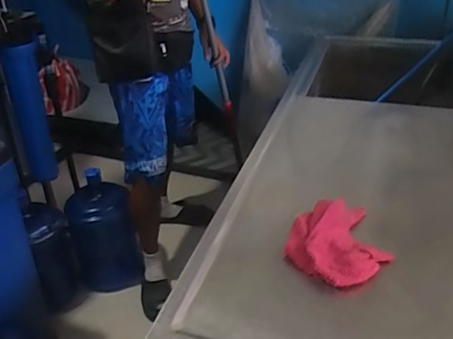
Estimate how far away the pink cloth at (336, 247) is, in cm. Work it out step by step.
Edge pixels: (316, 203), (369, 279)
Physical span ≈ 15.5 cm
Span in pixels = √((369 − 316)² + (279 − 203)²) = 93 px
Focal length ≈ 480 px
Depth = focal length × physical span / span in pixels = 480 × 15.5 / 93 = 80.0 cm
